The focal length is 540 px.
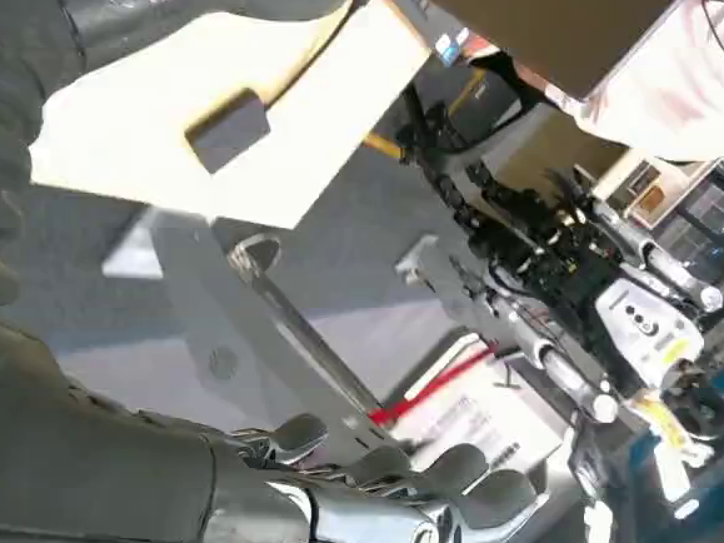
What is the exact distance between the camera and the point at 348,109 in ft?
1.92

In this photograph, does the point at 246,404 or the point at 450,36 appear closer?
the point at 450,36

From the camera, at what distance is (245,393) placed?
4.670ft

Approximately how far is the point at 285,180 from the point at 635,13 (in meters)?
0.40

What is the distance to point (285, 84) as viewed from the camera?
49.5 cm

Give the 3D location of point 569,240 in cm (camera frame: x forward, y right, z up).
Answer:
(198.8, 77.3, 11.4)

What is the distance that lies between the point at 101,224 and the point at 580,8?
149.1 centimetres

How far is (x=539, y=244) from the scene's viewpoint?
6.536 feet

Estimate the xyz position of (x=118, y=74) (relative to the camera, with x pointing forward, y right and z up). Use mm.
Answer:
(373, -166, 135)

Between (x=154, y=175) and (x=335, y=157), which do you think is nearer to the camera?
(x=154, y=175)

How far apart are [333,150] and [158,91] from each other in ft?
0.80

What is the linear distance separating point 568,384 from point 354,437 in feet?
2.94

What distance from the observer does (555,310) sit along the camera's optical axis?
6.469 ft

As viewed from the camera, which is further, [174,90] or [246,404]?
[246,404]

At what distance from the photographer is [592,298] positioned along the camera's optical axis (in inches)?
73.08

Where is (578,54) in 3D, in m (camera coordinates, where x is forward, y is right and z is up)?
(0.273, 0.111, 0.112)

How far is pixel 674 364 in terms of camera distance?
1.80m

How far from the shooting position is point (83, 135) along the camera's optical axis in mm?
383

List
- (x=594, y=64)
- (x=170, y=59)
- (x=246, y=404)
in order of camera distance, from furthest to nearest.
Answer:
(x=246, y=404) > (x=170, y=59) > (x=594, y=64)

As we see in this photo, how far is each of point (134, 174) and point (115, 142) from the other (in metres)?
0.04

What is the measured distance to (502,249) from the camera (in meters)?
2.02

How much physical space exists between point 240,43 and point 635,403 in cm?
189.3

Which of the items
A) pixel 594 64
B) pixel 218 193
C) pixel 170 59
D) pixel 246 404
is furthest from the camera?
pixel 246 404
